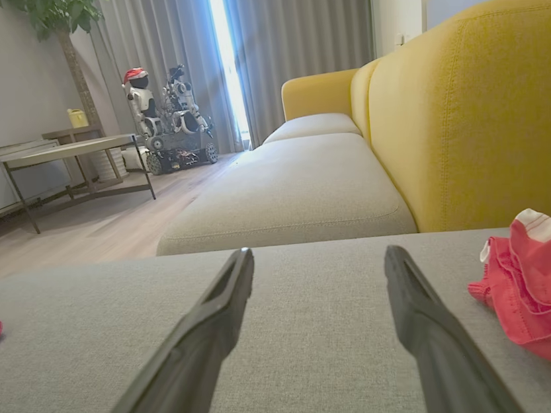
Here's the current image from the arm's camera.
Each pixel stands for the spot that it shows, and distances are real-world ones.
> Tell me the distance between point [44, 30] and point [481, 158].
3.82 meters
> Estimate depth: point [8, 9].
2.87 meters
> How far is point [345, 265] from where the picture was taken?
0.37 meters
